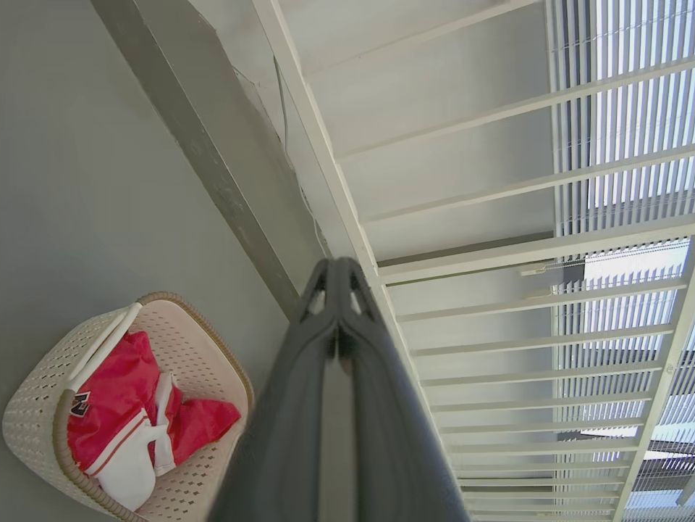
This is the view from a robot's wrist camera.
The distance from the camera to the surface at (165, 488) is 0.472 m.
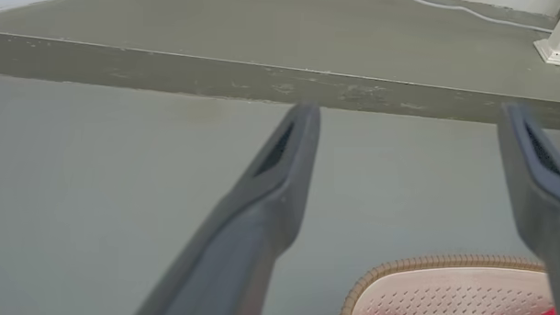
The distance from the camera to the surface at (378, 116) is 0.744 m.
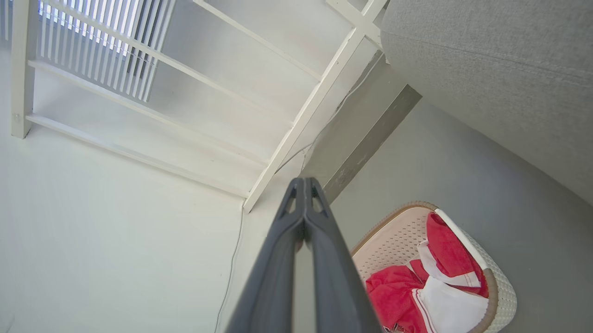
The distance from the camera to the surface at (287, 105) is 1.032 m.
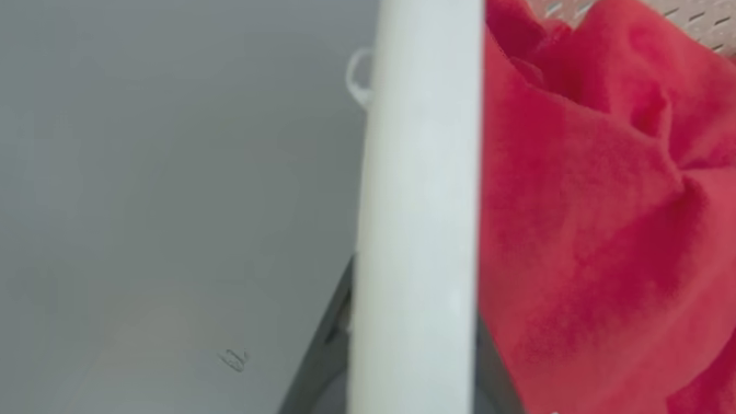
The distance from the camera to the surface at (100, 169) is 0.190 m.
